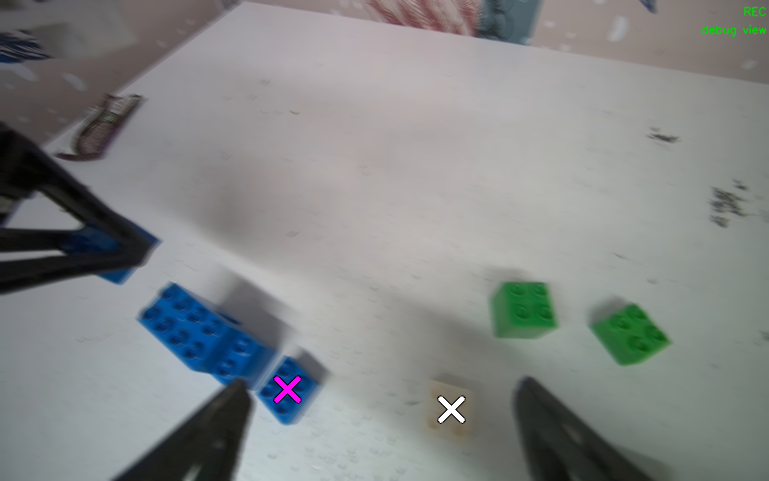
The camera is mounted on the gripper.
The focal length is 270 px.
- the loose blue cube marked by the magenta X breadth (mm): 34
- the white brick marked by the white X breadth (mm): 32
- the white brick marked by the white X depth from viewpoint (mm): 185
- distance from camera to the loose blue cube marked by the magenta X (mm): 200
